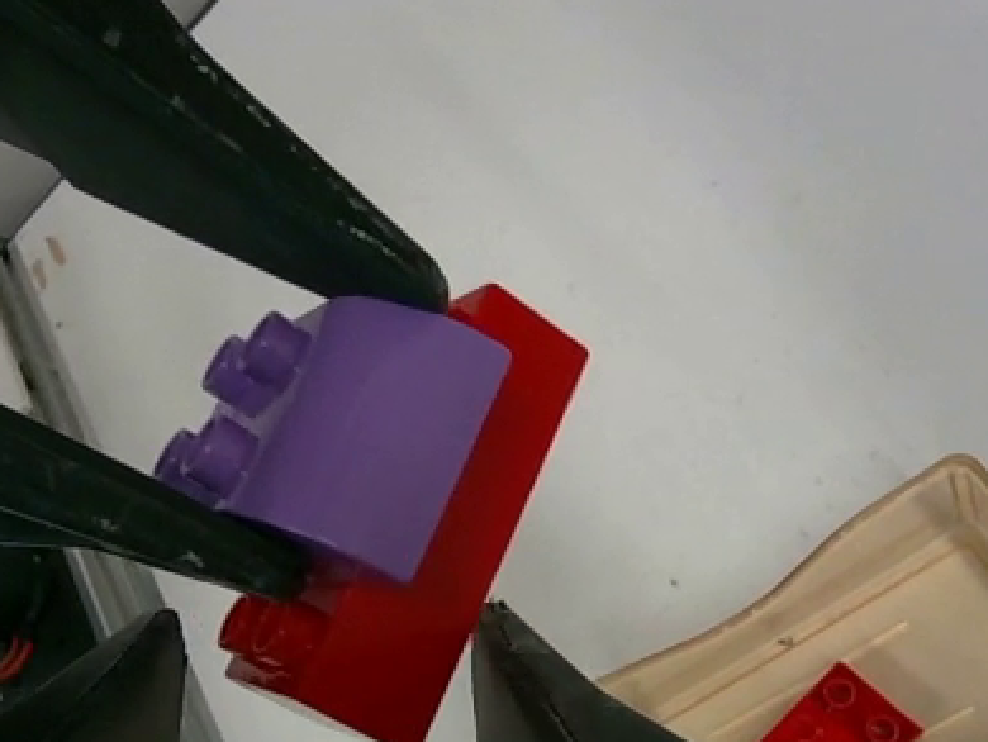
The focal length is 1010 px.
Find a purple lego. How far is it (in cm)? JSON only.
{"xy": [338, 439], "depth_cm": 11.6}
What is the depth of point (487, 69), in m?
0.477
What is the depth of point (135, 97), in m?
0.104
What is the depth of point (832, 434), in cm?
35.1
